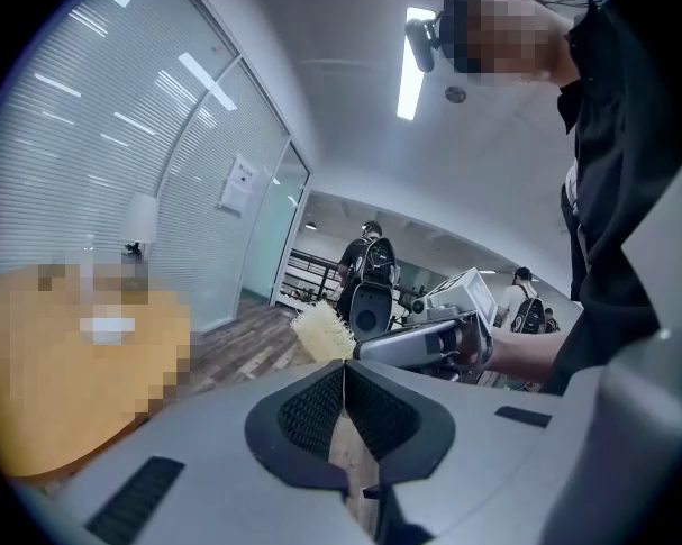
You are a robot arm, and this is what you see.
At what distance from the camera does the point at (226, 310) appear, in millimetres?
1683 millimetres

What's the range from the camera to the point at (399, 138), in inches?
80.1 inches

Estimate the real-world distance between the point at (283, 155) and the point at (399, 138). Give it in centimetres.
165.5 centimetres

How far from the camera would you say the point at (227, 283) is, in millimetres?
1603 millimetres

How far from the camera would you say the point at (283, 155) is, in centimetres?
177.5 centimetres

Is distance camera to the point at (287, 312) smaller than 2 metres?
No

